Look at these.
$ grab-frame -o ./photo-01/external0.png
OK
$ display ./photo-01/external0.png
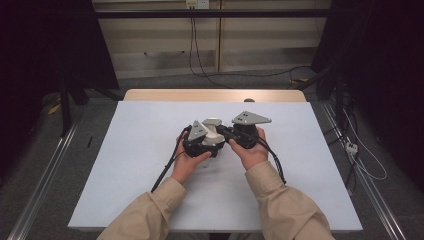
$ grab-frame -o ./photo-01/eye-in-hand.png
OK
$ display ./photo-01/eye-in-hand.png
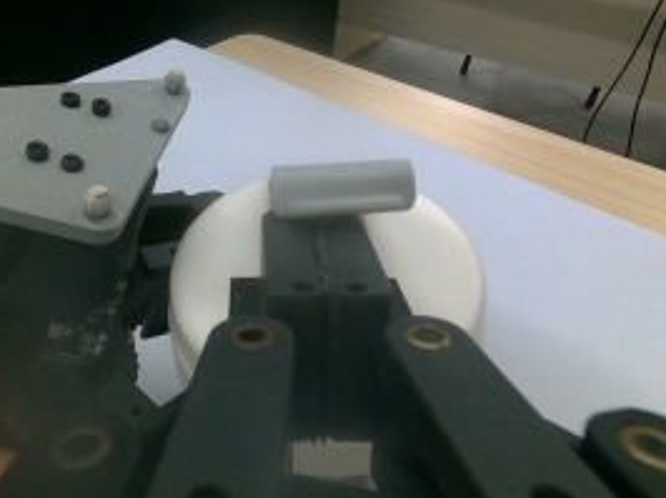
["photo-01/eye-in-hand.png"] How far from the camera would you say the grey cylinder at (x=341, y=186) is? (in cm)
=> 9.9 cm or so.
